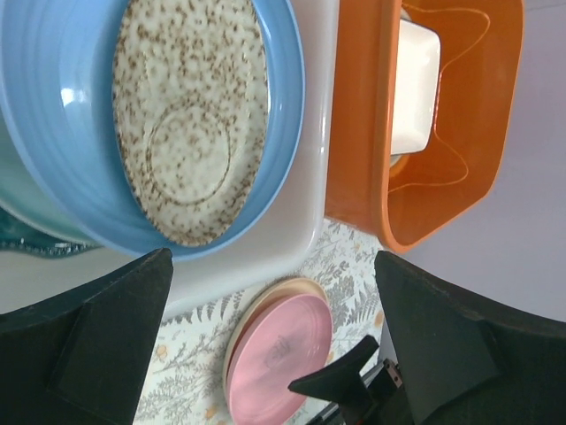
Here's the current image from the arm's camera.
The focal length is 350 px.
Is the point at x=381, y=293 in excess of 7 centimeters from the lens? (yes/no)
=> Yes.
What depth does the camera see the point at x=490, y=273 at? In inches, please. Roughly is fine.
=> 25 inches.
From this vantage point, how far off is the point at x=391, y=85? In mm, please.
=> 255 millimeters.
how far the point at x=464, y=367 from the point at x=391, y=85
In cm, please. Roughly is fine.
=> 22 centimeters.
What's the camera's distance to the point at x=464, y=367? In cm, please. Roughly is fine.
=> 8 centimeters.
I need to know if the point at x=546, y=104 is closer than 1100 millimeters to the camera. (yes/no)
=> Yes.
